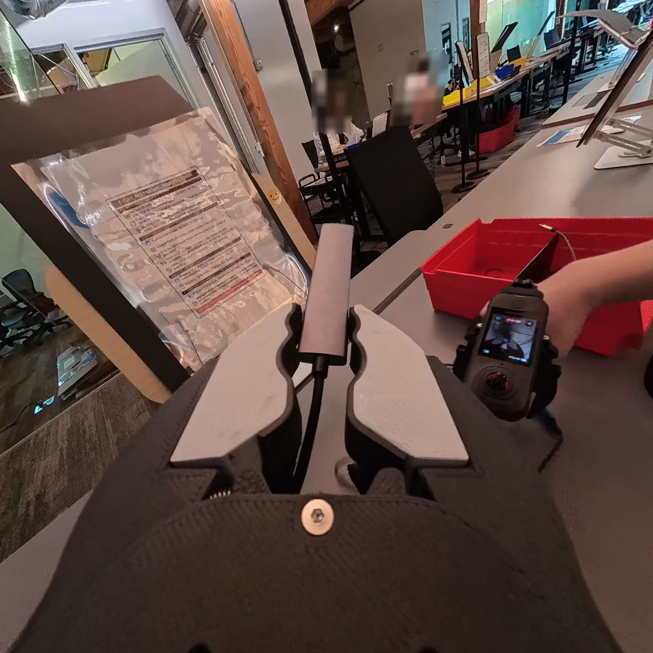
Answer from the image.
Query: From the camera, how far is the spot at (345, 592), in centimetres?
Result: 4.1 cm
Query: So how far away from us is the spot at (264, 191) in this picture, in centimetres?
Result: 44.9 cm
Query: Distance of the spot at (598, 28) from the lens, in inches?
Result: 164.6 in
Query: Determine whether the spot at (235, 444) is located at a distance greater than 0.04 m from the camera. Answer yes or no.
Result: yes
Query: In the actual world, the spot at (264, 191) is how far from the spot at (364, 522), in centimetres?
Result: 48.7 cm
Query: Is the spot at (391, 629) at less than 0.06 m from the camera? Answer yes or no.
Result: yes
